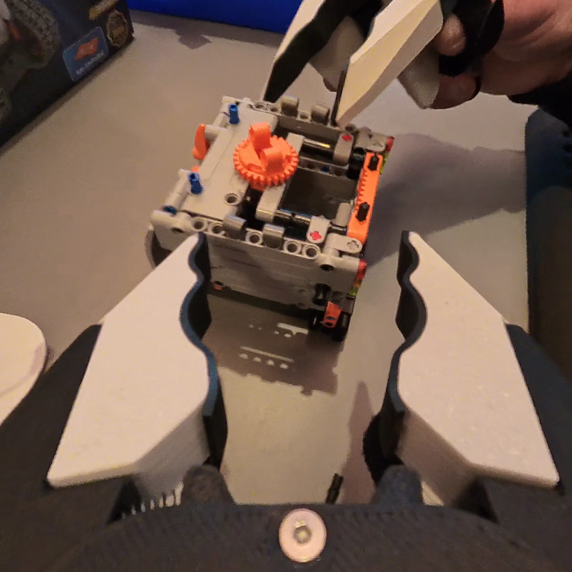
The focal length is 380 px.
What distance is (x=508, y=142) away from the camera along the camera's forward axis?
1.104ft

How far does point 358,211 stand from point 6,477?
0.457 ft

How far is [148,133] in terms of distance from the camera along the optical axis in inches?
12.77

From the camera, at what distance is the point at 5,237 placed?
10.53 inches

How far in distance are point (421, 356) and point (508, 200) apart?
0.937 feet

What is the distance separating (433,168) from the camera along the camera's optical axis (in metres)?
0.316

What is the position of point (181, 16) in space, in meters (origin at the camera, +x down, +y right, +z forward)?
(-0.305, -0.114, 0.420)

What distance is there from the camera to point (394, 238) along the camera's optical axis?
0.912ft

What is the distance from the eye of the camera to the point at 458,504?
2.52 inches

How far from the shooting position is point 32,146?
0.311m

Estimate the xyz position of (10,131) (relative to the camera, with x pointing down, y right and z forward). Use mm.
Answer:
(-125, -217, 310)

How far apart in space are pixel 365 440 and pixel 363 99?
0.570 ft

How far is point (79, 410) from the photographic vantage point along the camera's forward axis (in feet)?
0.239

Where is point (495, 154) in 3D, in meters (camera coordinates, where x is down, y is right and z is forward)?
(-0.121, 0.193, 0.327)

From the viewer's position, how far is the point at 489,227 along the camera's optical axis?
0.286 meters
